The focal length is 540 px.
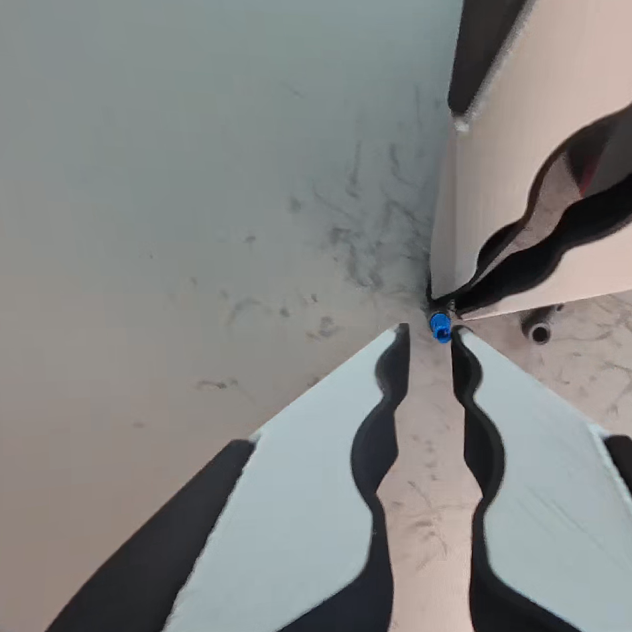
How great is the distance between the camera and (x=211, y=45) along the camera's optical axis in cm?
16.5

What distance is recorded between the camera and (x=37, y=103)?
0.17m

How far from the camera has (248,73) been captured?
0.16 m

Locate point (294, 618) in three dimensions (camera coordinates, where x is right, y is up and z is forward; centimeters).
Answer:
(-0.2, -3.7, 6.3)

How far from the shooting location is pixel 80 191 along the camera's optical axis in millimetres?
177

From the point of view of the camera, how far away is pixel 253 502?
0.273 ft

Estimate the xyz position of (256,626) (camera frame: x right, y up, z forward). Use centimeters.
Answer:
(-0.6, -3.8, 6.4)

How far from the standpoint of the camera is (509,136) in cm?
10.5

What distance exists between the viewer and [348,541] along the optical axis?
0.07 m

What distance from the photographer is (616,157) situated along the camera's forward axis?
13.4 centimetres

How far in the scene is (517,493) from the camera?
0.249ft
